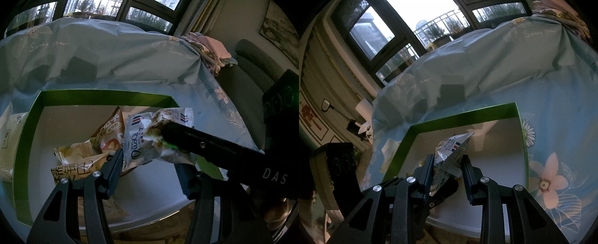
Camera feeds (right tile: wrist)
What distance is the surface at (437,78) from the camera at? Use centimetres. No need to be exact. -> Somewhere near 43 cm.
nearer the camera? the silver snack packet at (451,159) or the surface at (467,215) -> The silver snack packet at (451,159) is closest.
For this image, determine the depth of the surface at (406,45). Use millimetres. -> I'd say 856 mm.
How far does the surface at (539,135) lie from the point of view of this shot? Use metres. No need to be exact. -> 0.17 m.
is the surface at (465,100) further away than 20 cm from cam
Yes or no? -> Yes
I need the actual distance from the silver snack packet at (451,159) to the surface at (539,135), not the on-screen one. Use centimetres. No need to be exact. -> That's roughly 18 cm.
